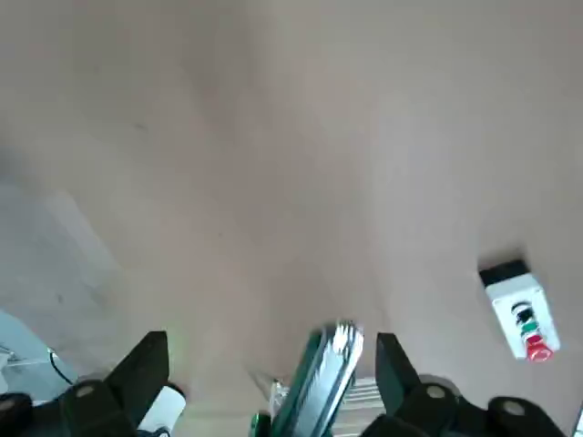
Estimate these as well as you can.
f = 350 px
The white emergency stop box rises 0.068 m from the table.
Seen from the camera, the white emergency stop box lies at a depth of 0.534 m.
